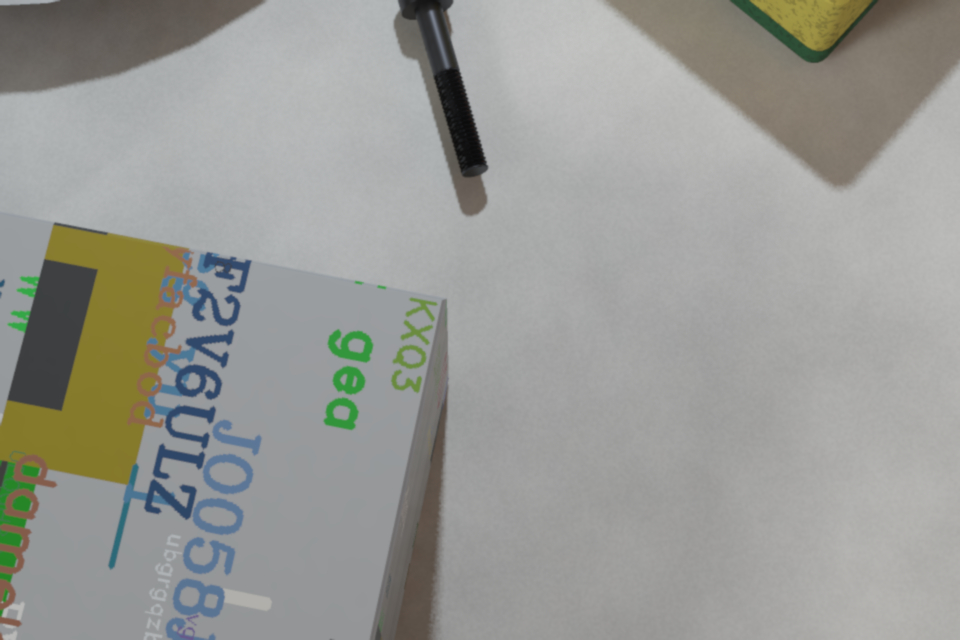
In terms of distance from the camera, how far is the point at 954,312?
0.461m

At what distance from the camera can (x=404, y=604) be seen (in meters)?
0.444

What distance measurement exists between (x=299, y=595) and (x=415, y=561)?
6.6cm

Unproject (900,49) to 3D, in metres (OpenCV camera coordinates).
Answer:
(0.089, -0.057, 0.476)

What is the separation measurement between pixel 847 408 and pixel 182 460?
0.468 ft

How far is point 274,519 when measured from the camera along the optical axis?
0.386 metres

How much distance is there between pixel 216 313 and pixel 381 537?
1.95 inches

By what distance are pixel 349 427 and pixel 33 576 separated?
2.34 inches

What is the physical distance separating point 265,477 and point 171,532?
19 mm

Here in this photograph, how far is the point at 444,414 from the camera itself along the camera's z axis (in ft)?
1.490

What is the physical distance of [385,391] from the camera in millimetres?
392

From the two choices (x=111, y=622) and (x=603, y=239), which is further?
(x=603, y=239)

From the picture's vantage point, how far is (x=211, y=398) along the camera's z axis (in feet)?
1.285

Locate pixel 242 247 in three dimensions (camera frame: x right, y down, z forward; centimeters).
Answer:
(-4.9, -1.5, 46.3)

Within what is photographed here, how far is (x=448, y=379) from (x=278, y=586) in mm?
83

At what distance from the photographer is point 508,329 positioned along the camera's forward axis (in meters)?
0.459

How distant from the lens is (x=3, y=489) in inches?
15.24

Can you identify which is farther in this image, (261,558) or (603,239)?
(603,239)

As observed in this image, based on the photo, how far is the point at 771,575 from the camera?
1.463ft

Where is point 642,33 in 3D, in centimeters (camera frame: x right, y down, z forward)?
(3.4, -6.1, 47.7)
